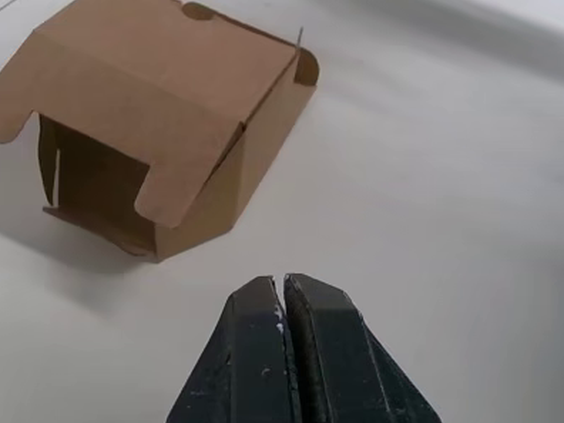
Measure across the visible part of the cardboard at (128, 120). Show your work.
True size ~ 12.5 cm
Edges: (70, 221), (197, 3)
Size in pixels = sqrt((197 - 70)**2 + (221 - 3)**2) = 252 px
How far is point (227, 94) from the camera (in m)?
0.24
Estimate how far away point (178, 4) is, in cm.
28.0
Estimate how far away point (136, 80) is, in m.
0.24
